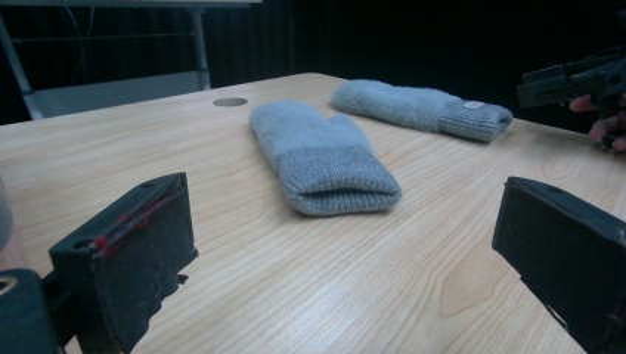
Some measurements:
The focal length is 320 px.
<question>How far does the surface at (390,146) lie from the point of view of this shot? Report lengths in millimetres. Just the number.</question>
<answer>341</answer>
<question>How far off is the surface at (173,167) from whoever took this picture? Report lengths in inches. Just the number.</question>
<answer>11</answer>
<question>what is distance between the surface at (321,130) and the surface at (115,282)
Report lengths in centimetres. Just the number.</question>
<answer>25</answer>
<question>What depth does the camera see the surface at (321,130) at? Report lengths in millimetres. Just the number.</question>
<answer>294</answer>
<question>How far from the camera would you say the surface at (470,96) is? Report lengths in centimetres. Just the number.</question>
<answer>60</answer>
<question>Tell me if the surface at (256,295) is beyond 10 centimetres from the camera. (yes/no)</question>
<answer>yes</answer>
